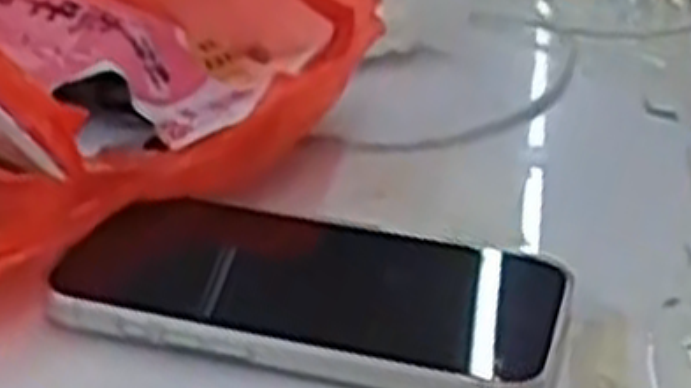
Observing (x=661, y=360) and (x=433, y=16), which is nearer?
(x=661, y=360)

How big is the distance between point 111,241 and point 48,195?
121 millimetres

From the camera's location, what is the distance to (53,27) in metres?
0.487

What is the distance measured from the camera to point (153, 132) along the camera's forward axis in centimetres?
46.8

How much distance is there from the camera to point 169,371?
0.399 metres

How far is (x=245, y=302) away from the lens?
0.489m

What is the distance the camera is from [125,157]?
45.9cm

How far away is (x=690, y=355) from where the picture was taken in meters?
0.402

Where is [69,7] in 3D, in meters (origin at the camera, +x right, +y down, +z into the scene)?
(-0.099, -0.067, 0.499)

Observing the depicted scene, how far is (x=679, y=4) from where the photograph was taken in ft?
2.105

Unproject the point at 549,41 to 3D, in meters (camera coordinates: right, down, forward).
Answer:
(0.083, -0.063, 0.587)

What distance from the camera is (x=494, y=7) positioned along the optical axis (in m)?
0.616

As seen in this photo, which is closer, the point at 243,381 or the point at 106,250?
the point at 243,381

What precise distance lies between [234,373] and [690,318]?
5.38 inches

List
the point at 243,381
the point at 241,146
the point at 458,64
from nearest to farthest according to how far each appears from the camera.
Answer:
1. the point at 243,381
2. the point at 241,146
3. the point at 458,64

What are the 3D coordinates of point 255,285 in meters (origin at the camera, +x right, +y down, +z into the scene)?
(-0.031, 0.032, 0.481)

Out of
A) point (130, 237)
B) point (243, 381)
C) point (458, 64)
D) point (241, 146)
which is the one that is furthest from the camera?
point (458, 64)

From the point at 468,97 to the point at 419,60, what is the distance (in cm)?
3.0

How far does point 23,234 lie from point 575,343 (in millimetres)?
163

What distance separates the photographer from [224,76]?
0.527m

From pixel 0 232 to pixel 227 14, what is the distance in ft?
0.589

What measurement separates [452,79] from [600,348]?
0.649 ft
